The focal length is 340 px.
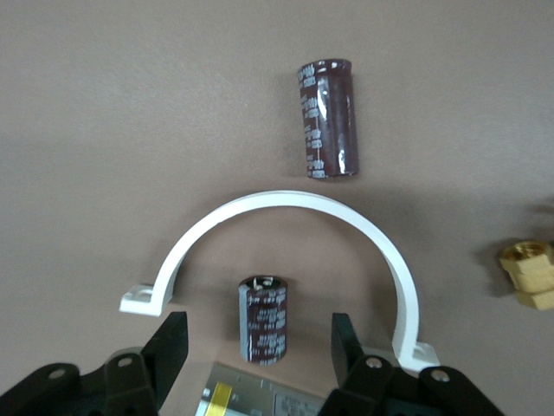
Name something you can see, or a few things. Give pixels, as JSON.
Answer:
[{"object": "white half-ring clamp", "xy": [294, 198]}]

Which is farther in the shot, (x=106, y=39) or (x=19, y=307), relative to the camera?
(x=19, y=307)

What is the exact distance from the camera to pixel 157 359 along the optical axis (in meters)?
0.121

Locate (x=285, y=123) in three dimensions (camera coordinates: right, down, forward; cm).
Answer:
(0.3, -5.4, 20.4)

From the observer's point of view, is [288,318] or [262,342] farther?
[288,318]

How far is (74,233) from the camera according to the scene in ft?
0.717

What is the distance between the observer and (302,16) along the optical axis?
19.4cm

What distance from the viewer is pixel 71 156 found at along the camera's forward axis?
21.0 centimetres

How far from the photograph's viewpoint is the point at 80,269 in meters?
0.223

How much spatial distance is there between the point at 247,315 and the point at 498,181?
0.570ft

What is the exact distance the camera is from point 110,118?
0.206 metres

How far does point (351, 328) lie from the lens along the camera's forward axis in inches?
5.55

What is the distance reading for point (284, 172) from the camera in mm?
209

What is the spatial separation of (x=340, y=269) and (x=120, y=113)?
169mm

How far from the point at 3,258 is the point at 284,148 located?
0.658ft

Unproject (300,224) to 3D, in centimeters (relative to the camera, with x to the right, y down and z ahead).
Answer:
(1.3, 0.8, 21.4)

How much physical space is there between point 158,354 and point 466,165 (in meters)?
0.196
